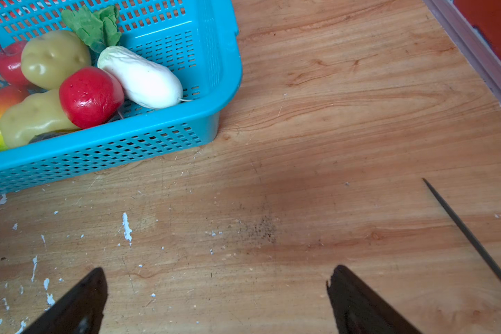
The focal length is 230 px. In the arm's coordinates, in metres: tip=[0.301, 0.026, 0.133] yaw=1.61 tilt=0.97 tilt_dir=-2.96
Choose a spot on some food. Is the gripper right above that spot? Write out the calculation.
Food: at (89, 95)
Spot straight below the gripper: (247, 277)
Error right in the image ~ -0.136 m
Error up in the image ~ 0.147 m
Image right, in the arm's axes = (cos(yaw), sin(yaw)) = (cos(1.61), sin(1.61)) = (-0.039, 0.999)
Image up, in the arm's axes = (-sin(yaw), cos(yaw)) = (-0.999, -0.039)
Move = error right * image right + error up * image up = -0.136 * (-0.039, 0.999) + 0.147 * (-0.999, -0.039) = (-0.142, -0.142) m
Target = tip + move = (0.301, 0.026) + (-0.142, -0.142) = (0.159, -0.116) m
Distance to move = sqrt((-0.142)**2 + (-0.142)**2) = 0.201 m
Lined up (within 0.02 m)? 0.201 >= 0.02, so no
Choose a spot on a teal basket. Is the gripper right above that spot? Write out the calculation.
Teal basket: at (110, 156)
Spot straight below the gripper: (247, 277)
Error right in the image ~ -0.120 m
Error up in the image ~ 0.098 m
Image right, in the arm's axes = (cos(yaw), sin(yaw)) = (cos(1.61), sin(1.61)) = (-0.039, 0.999)
Image up, in the arm's axes = (-sin(yaw), cos(yaw)) = (-0.999, -0.039)
Move = error right * image right + error up * image up = -0.120 * (-0.039, 0.999) + 0.098 * (-0.999, -0.039) = (-0.093, -0.124) m
Target = tip + move = (0.301, 0.026) + (-0.093, -0.124) = (0.208, -0.098) m
Distance to move = sqrt((-0.093)**2 + (-0.124)**2) = 0.155 m
Lined up (within 0.02 m)? 0.155 >= 0.02, so no
